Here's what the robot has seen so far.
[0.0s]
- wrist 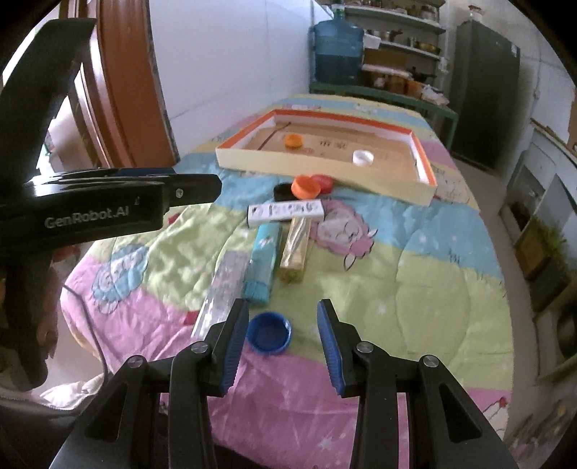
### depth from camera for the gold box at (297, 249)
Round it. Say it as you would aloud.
Eighteen centimetres.

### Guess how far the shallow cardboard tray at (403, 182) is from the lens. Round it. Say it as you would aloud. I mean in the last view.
Twenty-three centimetres.

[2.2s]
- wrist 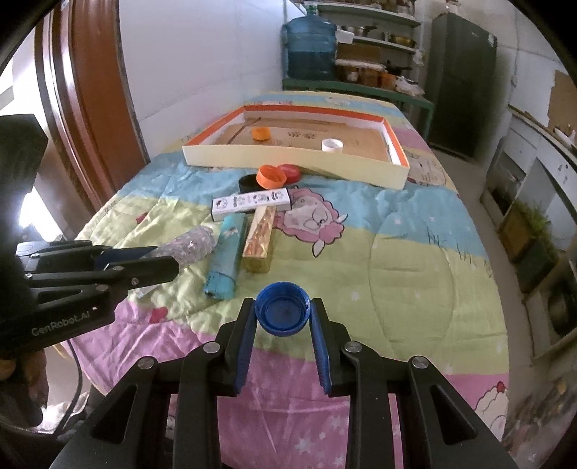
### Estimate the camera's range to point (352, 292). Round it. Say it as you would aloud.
Fifteen centimetres.

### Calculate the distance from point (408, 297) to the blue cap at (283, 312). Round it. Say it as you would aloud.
Ten centimetres.

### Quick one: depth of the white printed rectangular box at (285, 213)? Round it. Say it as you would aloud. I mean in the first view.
Twenty-two centimetres.

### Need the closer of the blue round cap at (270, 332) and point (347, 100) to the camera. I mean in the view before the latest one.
The blue round cap at (270, 332).

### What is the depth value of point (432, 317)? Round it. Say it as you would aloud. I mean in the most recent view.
Fourteen centimetres.

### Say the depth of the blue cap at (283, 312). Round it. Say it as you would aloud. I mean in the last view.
Eleven centimetres.

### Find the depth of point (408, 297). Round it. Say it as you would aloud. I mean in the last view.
Fifteen centimetres.

